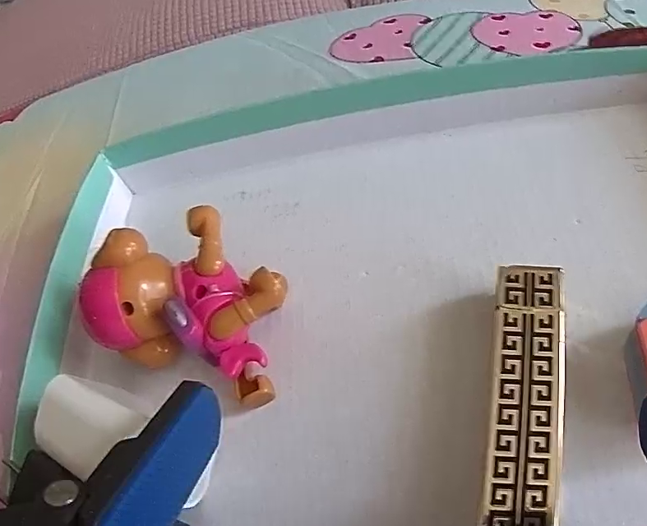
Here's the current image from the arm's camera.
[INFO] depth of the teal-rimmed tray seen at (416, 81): 19cm
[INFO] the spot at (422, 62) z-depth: 25cm
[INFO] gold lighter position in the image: (522, 398)
